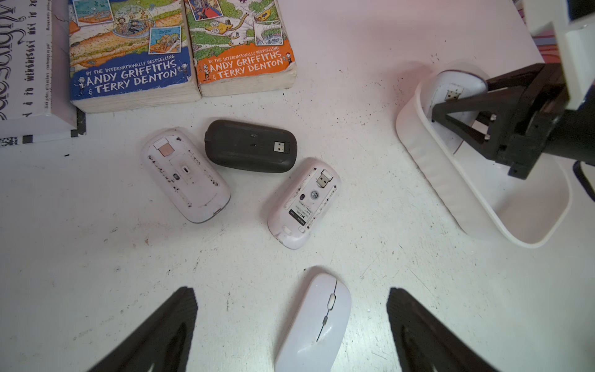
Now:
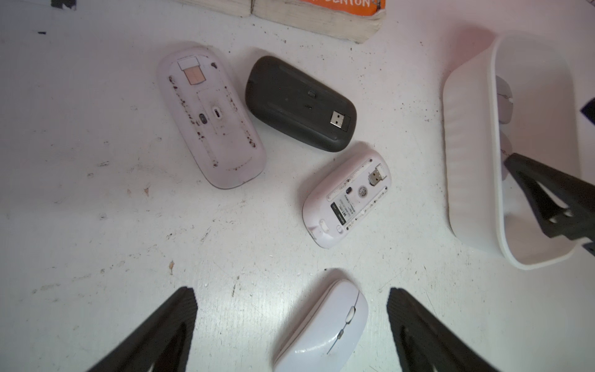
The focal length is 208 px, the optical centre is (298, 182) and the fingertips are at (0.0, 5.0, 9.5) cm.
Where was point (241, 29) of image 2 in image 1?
[197, 108]
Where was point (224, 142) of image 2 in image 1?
[194, 188]
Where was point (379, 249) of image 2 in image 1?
[350, 240]
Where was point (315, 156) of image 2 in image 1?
[273, 179]
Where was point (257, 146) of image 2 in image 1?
[219, 184]
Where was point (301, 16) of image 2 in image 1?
[237, 86]
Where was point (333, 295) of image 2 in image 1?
[312, 288]
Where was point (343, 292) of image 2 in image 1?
[321, 283]
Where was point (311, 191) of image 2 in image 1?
[273, 207]
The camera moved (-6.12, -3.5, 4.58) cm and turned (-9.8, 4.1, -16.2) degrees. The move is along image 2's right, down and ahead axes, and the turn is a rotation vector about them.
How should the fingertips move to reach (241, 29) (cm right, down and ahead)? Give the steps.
Match in image 1: (197, 108)
Lens distortion: small
Without the rotation = (197, 108) rotated by (9.8, -4.1, 16.2) degrees = (201, 29)
Shift in x = 201 − 241 = -40 px
Pixels from centre = 201 − 298 = -97 px
Depth = (focal length × move right − pixels from centre × move ahead) ÷ shift = (208 × (-6.12) − (-97) × 4.58) ÷ (-40) = (-1272.96 − (-444.26)) ÷ (-40) = -828.7 ÷ (-40) = 20.7 cm
Right of the camera ≈ -5.6 cm
Down from the camera ≈ -14.3 cm
From the fingertips = (right, down, depth) − fingertips = (-5.6, -14.3, 20.7) − (0.0, 5.0, 9.5) = (-5.6, -19.3, 11.2) cm
Would the fingertips close on that exact spot? no
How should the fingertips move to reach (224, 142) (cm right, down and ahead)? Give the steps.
Match in image 1: (194, 188)
Lens distortion: small
Without the rotation = (194, 188) rotated by (9.8, -4.1, 16.2) degrees = (180, 119)
Shift in x = 180 − 224 = -44 px
Pixels from centre = 180 − 298 = -118 px
Depth = (focal length × move right − pixels from centre × move ahead) ÷ shift = (208 × (-6.12) − (-118) × 4.58) ÷ (-44) = (-1272.96 − (-540.44)) ÷ (-44) = -732.52 ÷ (-44) = 16.6 cm
Right of the camera ≈ -5.9 cm
Down from the camera ≈ -2.9 cm
From the fingertips = (right, down, depth) − fingertips = (-5.9, -2.9, 16.6) − (0.0, 5.0, 9.5) = (-5.9, -7.9, 7.1) cm
Would the fingertips close on that exact spot? no
